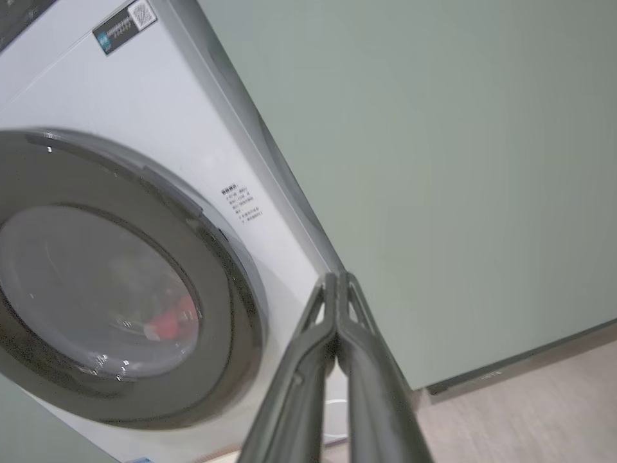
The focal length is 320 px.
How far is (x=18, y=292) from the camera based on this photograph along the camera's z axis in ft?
1.692

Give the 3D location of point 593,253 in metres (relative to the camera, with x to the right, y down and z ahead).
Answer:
(0.415, 0.031, 0.416)

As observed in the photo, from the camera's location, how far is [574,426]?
43.0 centimetres

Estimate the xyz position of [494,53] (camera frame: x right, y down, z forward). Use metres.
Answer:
(0.201, -0.194, 0.335)

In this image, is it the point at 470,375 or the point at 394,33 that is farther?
the point at 470,375

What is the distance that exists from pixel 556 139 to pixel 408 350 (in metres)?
0.367

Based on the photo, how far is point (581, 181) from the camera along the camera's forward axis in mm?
379

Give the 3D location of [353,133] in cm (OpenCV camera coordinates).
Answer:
(5.3, -11.4, 37.6)

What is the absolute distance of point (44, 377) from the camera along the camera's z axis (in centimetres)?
52.6

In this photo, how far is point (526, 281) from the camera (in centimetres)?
43.9

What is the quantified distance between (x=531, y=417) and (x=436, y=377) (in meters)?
0.172

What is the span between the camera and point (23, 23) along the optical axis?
345mm

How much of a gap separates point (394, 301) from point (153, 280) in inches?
14.83

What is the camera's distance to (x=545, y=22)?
0.321m

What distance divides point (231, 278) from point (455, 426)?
1.611 ft

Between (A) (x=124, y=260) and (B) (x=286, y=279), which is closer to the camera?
(B) (x=286, y=279)

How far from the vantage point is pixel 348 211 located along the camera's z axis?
41.3cm

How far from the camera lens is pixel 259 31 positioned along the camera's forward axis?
1.125 feet

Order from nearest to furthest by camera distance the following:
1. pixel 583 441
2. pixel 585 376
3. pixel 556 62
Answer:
pixel 556 62 → pixel 583 441 → pixel 585 376

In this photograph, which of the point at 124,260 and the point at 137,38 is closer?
the point at 137,38

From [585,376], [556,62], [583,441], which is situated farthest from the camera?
[585,376]

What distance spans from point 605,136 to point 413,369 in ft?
1.425

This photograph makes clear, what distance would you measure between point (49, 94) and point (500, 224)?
22.19 inches
